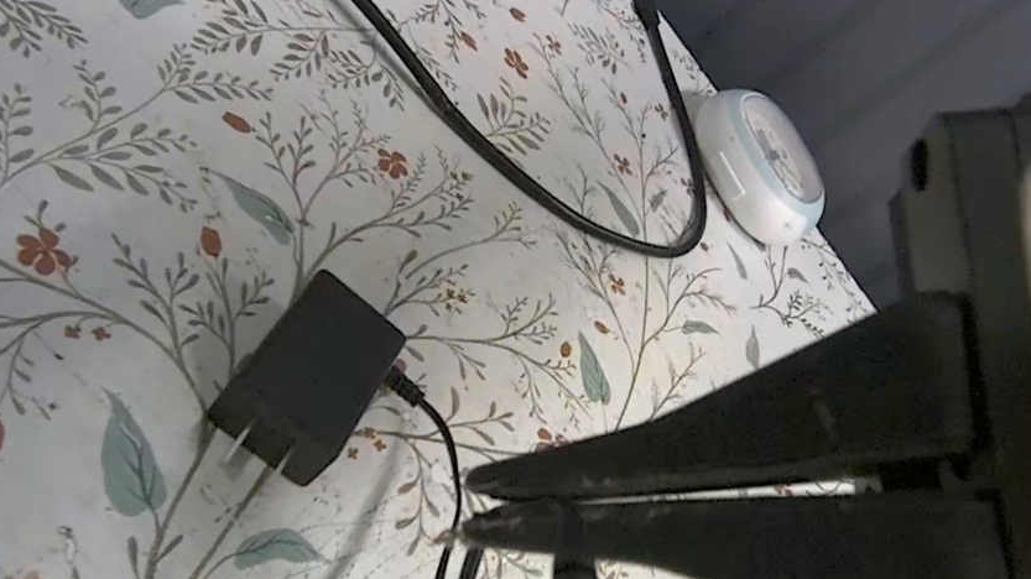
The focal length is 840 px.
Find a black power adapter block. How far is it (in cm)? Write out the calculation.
Pixel: (295, 401)
Edge pixels: (255, 454), (372, 307)
Apparent span = √((372 - 255)² + (454 - 307)²) = 188 px
True span ≈ 5.4 cm
Distance from the camera = focal length × true span / apparent span = 840 × 5.4 / 188 = 24.1 cm
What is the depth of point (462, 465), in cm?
29.6
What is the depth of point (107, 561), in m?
0.204
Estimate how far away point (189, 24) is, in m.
0.297
